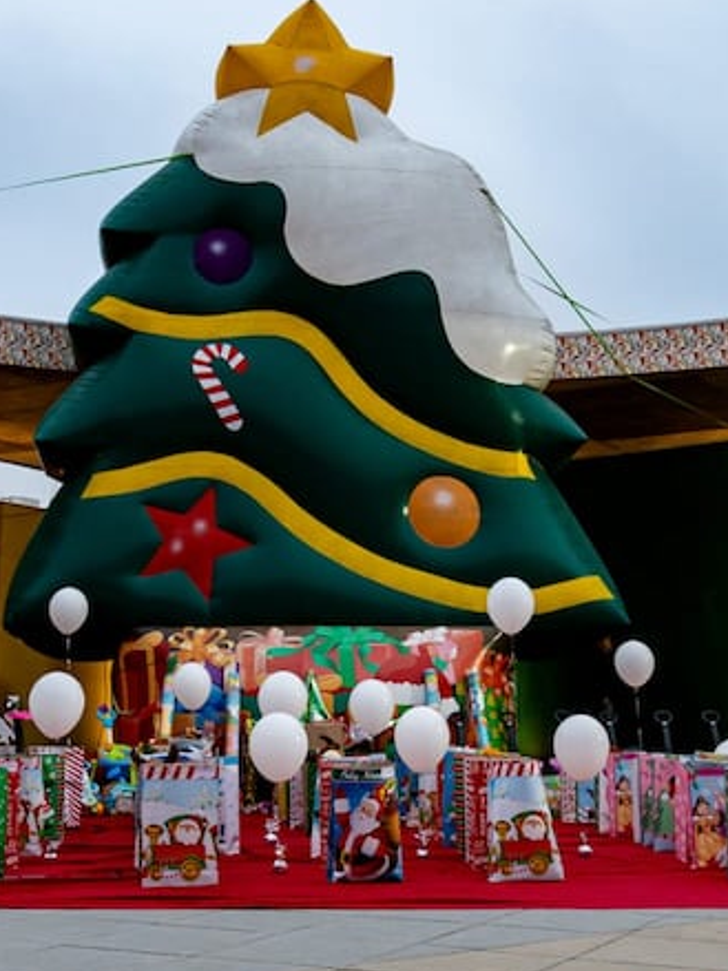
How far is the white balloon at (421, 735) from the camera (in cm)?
706.6
